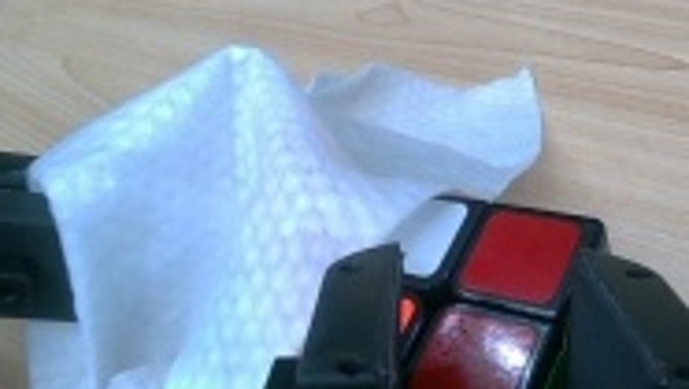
I need the actual distance from the surface at (657, 235) to the surface at (379, 305), not the on-screen one. Tell me briefly.
Going straight from the surface at (657, 235) to the surface at (379, 305) covers 0.112 metres.
I need the actual distance from the surface at (687, 124) to the surface at (531, 38), not the on-screen one. Tell me briefly.
Going straight from the surface at (687, 124) to the surface at (531, 38) covers 0.059 metres.
I need the actual distance from the surface at (624, 157) to the surface at (72, 257), not the on-screen one. Tell me briefly.
Going straight from the surface at (624, 157) to the surface at (72, 257) covers 0.127 metres.
Tell me if the surface at (687, 124) is farther away than the surface at (531, 38). Answer yes or no.
No.
